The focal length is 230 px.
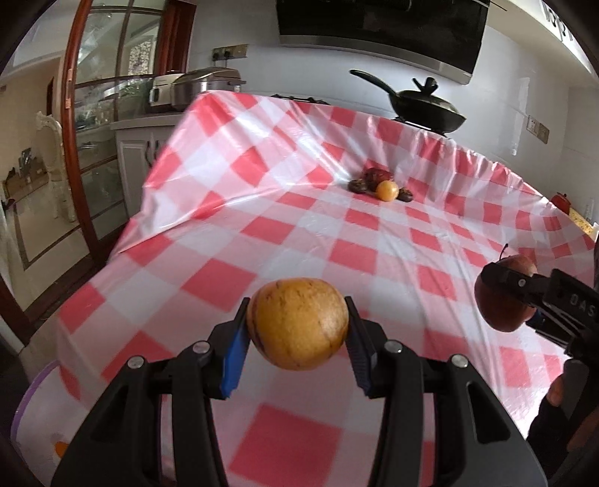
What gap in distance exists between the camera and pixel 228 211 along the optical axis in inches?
12.58

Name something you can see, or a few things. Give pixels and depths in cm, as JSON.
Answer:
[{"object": "checked tablecloth", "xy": [374, 232], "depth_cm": 32.8}, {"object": "yellow-orange fruit", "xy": [298, 324], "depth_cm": 8.7}, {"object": "black pan", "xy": [427, 109], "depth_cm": 54.5}]

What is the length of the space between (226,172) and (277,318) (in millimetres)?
284

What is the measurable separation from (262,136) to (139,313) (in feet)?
1.012

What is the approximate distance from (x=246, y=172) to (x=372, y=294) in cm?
25.9

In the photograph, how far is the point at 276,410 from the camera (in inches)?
4.73

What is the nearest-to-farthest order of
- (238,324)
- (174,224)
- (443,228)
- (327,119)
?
(238,324)
(174,224)
(443,228)
(327,119)

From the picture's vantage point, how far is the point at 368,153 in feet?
1.613

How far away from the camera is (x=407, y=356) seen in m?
0.067

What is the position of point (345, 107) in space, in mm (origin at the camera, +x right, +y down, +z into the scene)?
(227, -668, 950)

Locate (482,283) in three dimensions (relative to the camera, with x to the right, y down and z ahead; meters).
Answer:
(0.136, 0.027, 0.128)

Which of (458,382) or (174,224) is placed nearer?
(458,382)

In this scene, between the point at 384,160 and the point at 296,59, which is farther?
the point at 296,59

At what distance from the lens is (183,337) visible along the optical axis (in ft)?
0.494

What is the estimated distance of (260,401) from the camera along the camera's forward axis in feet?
0.406

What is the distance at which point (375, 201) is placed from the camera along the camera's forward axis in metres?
0.440

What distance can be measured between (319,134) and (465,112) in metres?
0.853

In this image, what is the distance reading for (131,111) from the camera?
97.6cm
